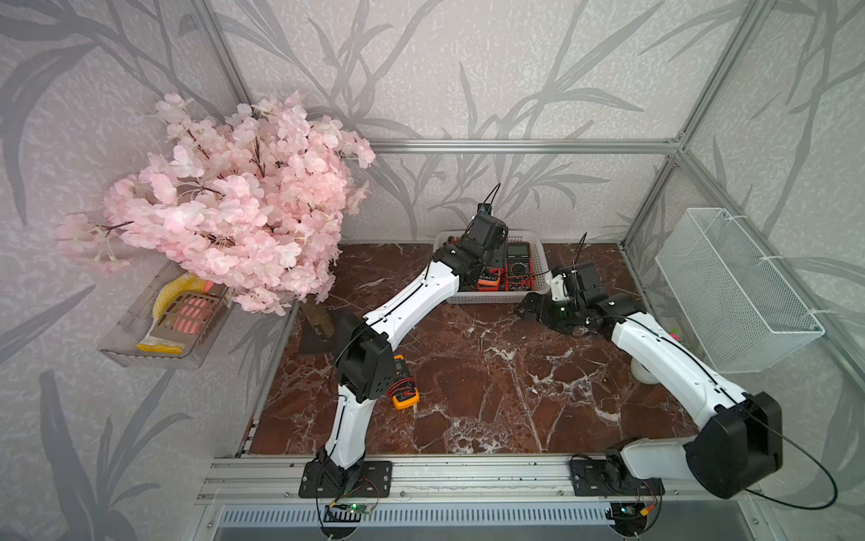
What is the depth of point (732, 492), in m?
0.412
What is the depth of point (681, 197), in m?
0.994
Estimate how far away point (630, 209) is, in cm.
117.3
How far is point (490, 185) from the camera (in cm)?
109.2
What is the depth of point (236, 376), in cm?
86.4
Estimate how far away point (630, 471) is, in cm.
63.4
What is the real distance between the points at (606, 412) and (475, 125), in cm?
85.0
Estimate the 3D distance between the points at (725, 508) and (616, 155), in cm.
92.3
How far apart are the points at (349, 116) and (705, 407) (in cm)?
99.0
